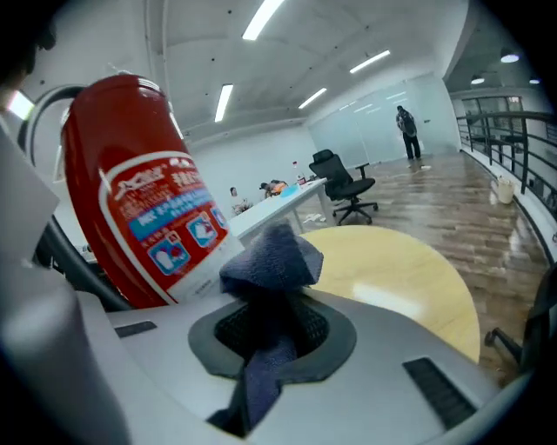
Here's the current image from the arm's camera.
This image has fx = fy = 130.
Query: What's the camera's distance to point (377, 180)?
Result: Approximately 2491 millimetres.
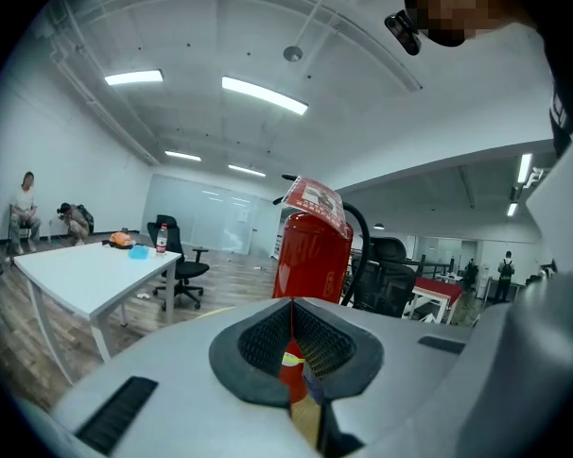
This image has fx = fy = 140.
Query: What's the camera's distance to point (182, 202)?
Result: Approximately 4712 millimetres.
